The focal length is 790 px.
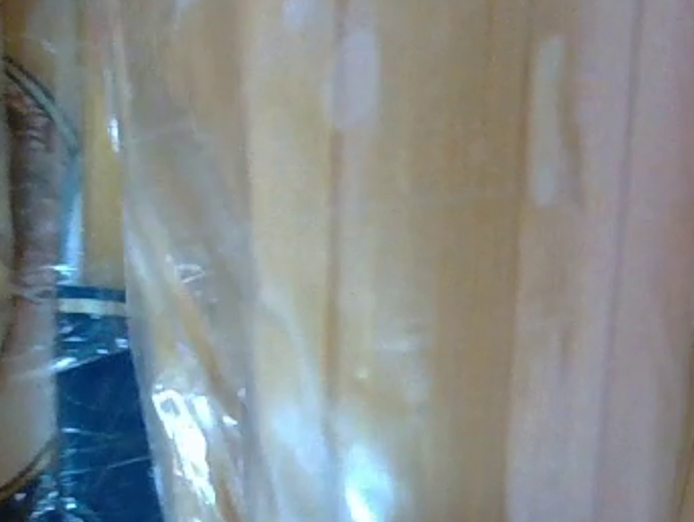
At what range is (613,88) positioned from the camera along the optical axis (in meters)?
0.056

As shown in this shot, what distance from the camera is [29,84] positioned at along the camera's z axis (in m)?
0.097

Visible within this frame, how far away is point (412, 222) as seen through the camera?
5.8 cm

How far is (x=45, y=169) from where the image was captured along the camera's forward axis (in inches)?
3.85

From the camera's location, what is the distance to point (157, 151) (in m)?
0.095

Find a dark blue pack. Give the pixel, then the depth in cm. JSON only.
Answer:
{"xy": [94, 447], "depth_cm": 9.9}

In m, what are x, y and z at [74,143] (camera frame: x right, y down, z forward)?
(-0.032, -0.014, 0.097)

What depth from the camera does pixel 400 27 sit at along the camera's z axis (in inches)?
2.26

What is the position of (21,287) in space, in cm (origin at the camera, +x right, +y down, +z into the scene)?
(-3.9, 0.3, 9.8)

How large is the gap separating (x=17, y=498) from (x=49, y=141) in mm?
44

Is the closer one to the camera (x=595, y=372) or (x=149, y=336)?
(x=595, y=372)

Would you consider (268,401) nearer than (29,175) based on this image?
Yes

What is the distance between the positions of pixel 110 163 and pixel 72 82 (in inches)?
0.40

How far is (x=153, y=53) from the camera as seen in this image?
0.309ft

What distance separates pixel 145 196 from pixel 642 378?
62mm

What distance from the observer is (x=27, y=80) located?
0.318 ft

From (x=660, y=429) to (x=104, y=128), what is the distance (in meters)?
0.071

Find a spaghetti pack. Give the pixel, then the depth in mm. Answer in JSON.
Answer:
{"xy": [437, 346], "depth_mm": 57}
